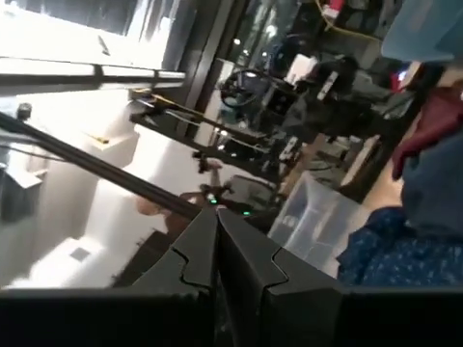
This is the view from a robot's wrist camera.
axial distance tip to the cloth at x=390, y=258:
21.5 centimeters
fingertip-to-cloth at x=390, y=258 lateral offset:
22.4 centimeters to the right
